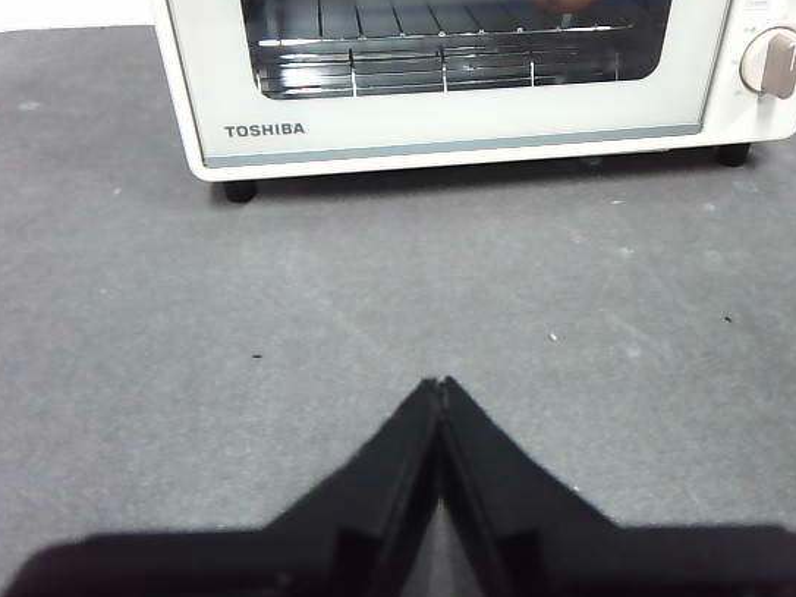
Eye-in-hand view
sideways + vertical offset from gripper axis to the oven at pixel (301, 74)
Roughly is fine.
left: 72 millimetres, then up: 43 millimetres

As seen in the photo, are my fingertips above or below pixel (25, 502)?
above

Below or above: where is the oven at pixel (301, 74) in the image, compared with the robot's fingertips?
above

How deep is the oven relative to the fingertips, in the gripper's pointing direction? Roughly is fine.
254 millimetres

